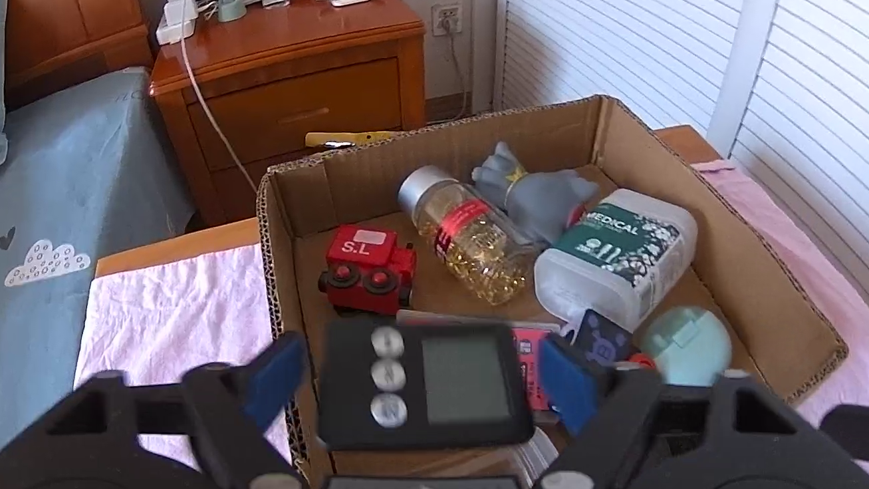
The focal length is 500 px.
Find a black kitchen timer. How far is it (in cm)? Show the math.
Pixel: (395, 387)
Edge pixels: (320, 384), (523, 384)
Apparent size = 523 - 320 = 203 px
Real size ≈ 5.9 cm
Depth = focal length * real size / apparent size = 500 * 5.9 / 203 = 14.5 cm
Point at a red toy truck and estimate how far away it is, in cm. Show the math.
Pixel: (369, 273)
Edge pixels: (327, 264), (412, 278)
Apparent size = sqrt((412 - 327)^2 + (278 - 264)^2) = 86 px
Real size ≈ 4.9 cm
Depth = focal length * real size / apparent size = 500 * 4.9 / 86 = 28.5 cm
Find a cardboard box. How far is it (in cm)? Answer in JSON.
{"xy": [783, 339], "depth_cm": 21.3}
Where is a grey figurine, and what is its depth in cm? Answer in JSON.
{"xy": [543, 204], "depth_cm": 29.3}
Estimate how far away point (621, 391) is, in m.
0.088
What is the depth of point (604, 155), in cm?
36.9
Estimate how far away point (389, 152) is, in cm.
31.7
